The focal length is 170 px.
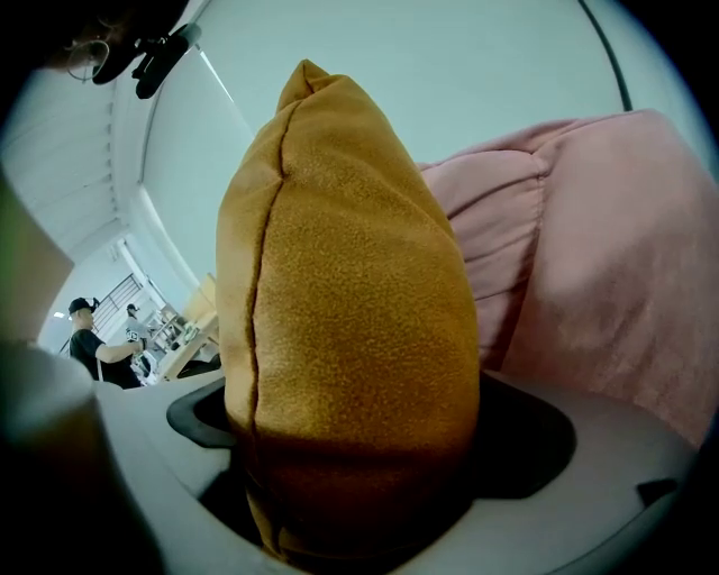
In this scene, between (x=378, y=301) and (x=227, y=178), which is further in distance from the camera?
(x=227, y=178)

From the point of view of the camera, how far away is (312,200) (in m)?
0.06

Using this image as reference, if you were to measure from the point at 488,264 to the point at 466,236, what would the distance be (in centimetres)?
3.2

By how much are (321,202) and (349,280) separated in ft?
0.11

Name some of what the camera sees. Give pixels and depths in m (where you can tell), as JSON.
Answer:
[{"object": "pink seat", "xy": [584, 258]}, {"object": "pillow", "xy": [348, 315], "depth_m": 0.055}, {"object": "person", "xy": [88, 335]}]

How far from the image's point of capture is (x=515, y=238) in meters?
0.11

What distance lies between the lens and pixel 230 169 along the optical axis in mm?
701

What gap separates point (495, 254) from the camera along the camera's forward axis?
4.90 inches

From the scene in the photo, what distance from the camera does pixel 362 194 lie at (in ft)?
0.21

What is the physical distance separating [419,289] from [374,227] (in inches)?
1.16

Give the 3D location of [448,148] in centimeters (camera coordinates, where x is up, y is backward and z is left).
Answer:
(48.4, -45.3, -31.2)

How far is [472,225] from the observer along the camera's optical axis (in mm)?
131

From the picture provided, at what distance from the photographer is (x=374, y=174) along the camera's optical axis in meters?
0.07

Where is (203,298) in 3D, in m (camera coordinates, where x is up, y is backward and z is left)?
(-0.100, -1.252, 1.444)

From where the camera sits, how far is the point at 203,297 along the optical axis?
1242 mm

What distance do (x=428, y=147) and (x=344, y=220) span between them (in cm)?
66.8

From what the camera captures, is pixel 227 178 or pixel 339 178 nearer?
pixel 339 178

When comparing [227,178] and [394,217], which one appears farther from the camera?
[227,178]
